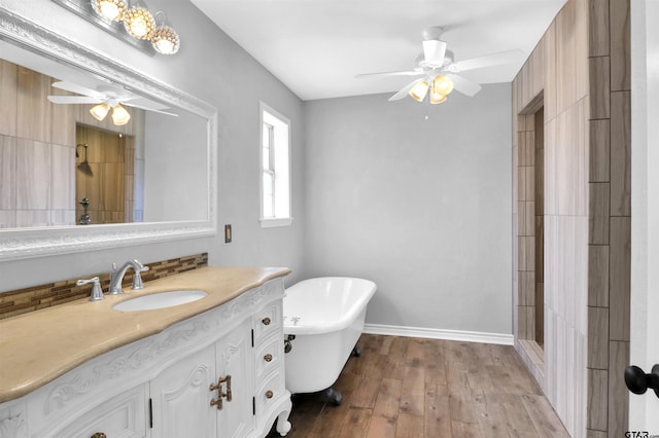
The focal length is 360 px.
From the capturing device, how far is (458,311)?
369 centimetres

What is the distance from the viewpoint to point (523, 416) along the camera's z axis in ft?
7.61

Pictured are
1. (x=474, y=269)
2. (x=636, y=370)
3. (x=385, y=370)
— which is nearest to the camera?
(x=636, y=370)

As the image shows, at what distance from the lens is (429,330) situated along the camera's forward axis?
3762 millimetres

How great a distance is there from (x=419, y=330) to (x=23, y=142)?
352 centimetres

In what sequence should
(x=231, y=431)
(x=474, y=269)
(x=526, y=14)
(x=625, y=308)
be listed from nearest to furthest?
1. (x=231, y=431)
2. (x=625, y=308)
3. (x=526, y=14)
4. (x=474, y=269)

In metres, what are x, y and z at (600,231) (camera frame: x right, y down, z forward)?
(1.38, 0.07, 1.86)

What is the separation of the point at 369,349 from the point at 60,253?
2.74 metres

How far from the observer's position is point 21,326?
1104 mm

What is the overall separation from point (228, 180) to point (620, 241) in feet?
7.59

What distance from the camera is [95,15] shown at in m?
1.53

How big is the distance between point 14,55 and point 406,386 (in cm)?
287

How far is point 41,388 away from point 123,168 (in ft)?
3.71

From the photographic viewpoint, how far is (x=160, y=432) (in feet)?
3.76

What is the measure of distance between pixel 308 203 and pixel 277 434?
2.45 meters

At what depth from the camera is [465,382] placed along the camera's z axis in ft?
9.14

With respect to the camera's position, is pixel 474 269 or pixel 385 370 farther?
pixel 474 269

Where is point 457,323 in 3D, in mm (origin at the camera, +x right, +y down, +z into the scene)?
(1301, 1060, 3699)

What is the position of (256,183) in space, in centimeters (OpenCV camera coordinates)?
(-59, -29, 294)

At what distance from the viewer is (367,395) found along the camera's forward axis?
102 inches

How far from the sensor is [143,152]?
5.90 feet

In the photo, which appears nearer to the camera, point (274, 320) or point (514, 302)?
point (274, 320)

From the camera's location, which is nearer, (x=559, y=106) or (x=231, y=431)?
(x=231, y=431)
